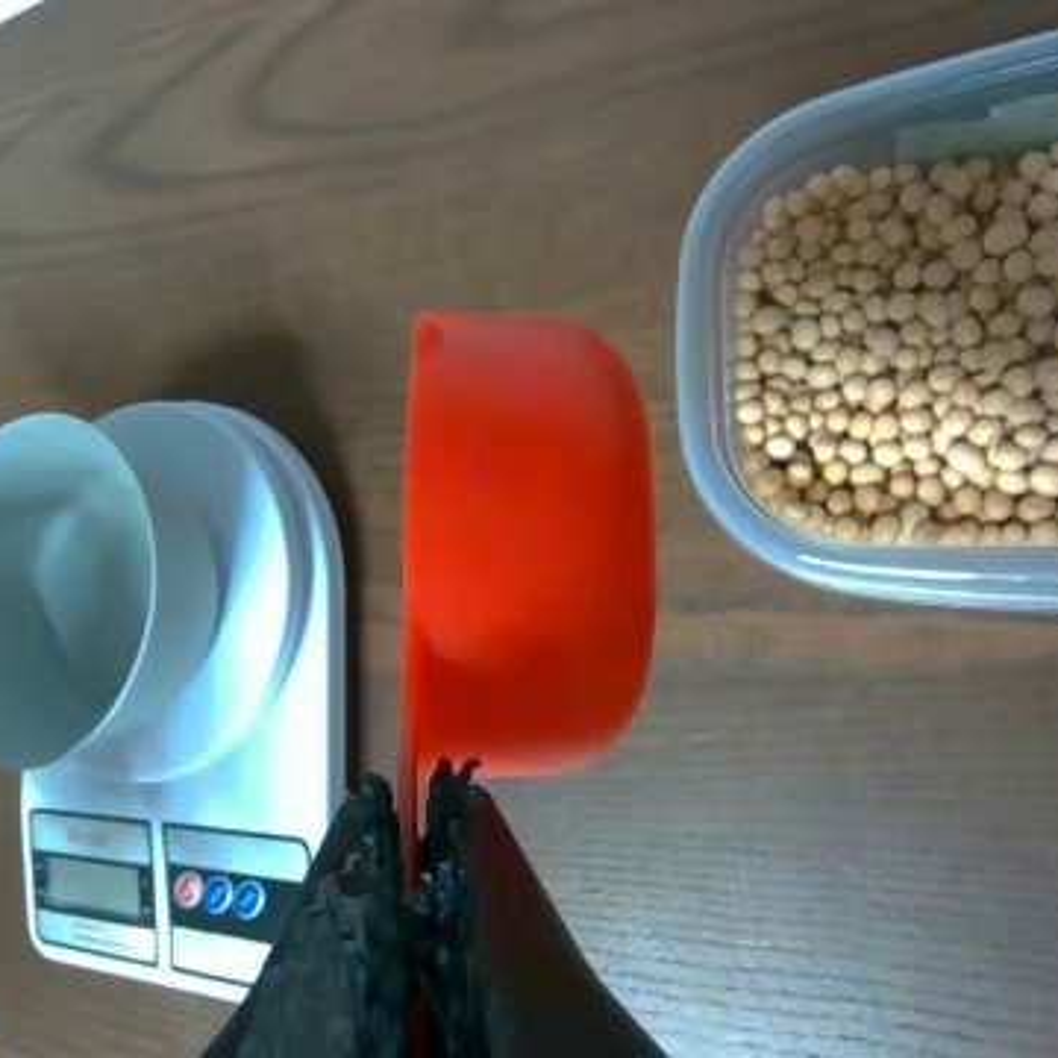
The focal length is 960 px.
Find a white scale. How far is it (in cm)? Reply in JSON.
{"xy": [177, 818], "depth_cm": 35.3}
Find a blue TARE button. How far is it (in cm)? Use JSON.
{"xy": [216, 897], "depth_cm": 34.4}
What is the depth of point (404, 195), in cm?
36.4
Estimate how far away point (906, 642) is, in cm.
26.1
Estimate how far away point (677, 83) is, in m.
0.314
